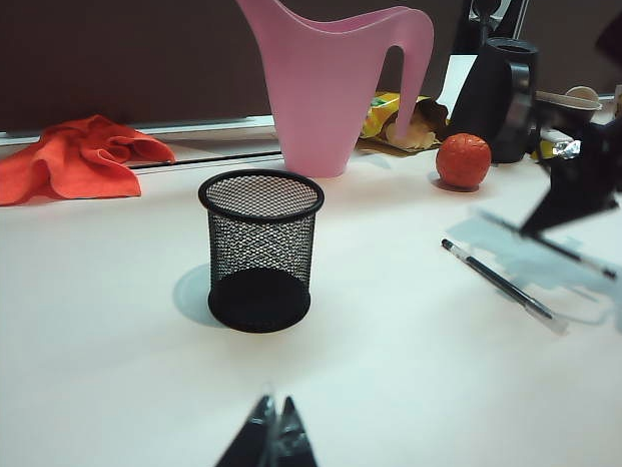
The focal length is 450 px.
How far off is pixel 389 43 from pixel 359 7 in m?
0.264

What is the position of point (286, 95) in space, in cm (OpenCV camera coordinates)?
(-2.9, -16.9, 56.0)

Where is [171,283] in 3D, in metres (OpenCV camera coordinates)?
(-0.118, 0.042, 0.388)

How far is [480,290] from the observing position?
41.5 cm

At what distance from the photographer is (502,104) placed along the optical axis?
0.679m

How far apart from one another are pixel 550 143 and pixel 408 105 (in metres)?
0.292

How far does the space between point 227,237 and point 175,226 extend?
176 mm

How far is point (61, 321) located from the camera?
1.110 feet

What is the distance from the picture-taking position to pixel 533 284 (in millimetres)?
430

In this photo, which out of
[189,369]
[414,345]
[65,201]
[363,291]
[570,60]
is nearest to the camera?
[189,369]

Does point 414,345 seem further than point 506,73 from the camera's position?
No

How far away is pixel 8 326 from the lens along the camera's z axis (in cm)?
33.0

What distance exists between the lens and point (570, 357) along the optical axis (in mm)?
345

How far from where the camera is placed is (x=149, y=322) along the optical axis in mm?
344

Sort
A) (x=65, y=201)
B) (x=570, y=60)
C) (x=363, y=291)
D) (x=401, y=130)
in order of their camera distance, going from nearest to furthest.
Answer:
(x=363, y=291)
(x=65, y=201)
(x=401, y=130)
(x=570, y=60)

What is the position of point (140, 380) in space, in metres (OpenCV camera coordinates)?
(-0.109, 0.094, 0.296)

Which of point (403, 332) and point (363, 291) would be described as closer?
point (403, 332)

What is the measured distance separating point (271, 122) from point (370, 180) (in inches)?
11.26

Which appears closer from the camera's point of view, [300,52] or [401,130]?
[300,52]

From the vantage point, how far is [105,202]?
507mm

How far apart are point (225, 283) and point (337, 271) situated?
12.1 cm

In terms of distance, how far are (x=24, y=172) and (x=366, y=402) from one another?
44.9 centimetres

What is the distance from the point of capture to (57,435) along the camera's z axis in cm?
25.8
